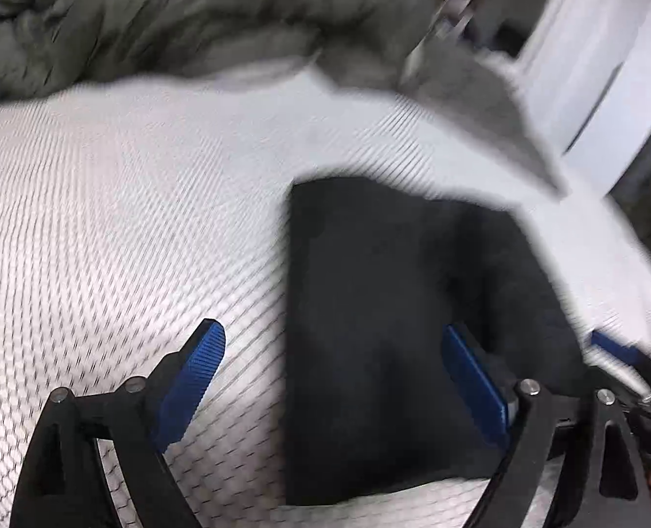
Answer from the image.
* **the spot at (332, 459) distance from lens:** 11.9cm
* **the white quilted mattress at (95, 226) distance from lens:** 16.5cm
* **the spot at (444, 84) distance from lens:** 59.8cm
* **the spot at (197, 488) distance from lens:** 9.6cm
* **the spot at (118, 247) distance from lens:** 16.3cm
* **the spot at (199, 377) distance from lens:** 8.7cm
